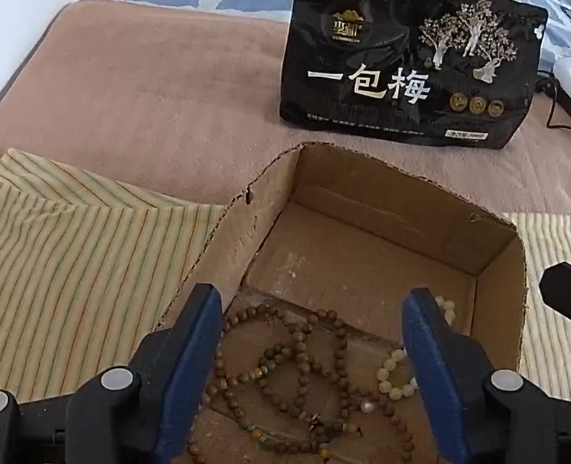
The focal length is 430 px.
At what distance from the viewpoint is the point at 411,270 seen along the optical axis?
29.6 centimetres

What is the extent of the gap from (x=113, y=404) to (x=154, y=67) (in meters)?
0.40

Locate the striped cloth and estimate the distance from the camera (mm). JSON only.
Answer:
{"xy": [39, 268], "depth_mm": 259}

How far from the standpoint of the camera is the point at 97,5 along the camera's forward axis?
0.44 meters

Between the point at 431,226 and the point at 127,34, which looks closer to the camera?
the point at 431,226

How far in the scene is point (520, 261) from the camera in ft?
0.79

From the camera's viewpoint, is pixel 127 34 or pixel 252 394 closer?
pixel 252 394

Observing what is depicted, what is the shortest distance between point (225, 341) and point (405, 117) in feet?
0.81

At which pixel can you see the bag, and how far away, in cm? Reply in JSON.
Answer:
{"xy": [408, 55], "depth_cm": 33.8}

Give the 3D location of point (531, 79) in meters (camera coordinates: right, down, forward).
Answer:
(0.229, -0.138, 0.340)

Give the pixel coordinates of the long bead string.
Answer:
(299, 418)

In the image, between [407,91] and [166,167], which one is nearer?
[166,167]

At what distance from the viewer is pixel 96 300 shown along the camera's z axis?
0.26 meters

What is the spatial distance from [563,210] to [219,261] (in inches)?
13.05

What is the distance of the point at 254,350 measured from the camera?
25.1cm

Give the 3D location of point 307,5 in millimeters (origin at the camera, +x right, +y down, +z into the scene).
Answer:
(16, -177, 308)

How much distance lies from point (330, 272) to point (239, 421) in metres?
0.12

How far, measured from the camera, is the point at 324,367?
0.25 meters

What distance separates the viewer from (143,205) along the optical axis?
30.0cm

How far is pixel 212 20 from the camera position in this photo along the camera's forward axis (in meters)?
0.47

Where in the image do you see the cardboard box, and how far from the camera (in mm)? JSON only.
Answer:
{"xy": [501, 249], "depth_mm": 268}
